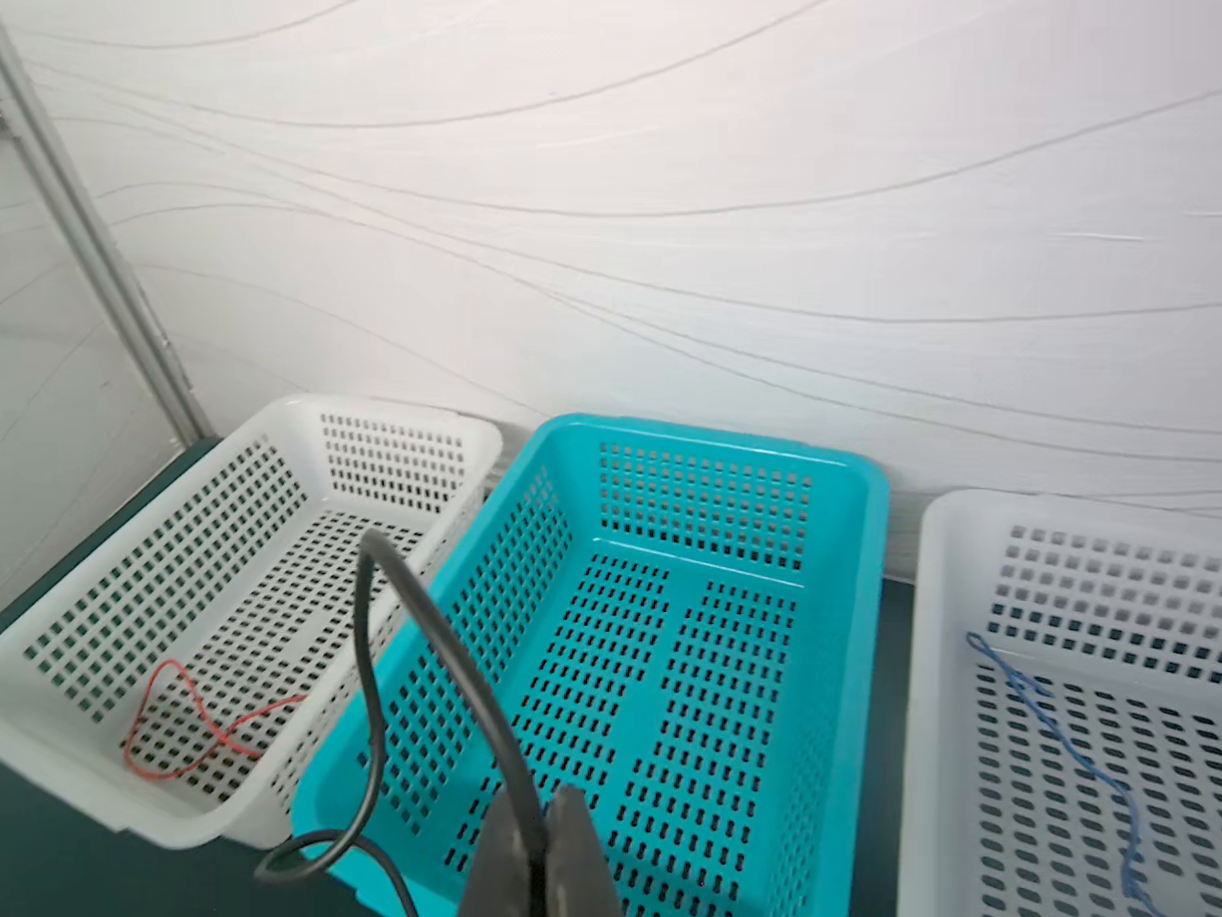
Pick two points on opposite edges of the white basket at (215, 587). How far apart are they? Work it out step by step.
True size ~ 36.8 cm
Edge pixels: (88, 815), (334, 397)
Size in the image = sqrt((334 - 88)**2 + (815 - 397)**2) = 485 px
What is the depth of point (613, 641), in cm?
51.1
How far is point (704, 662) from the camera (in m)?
0.48
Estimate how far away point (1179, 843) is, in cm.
35.4
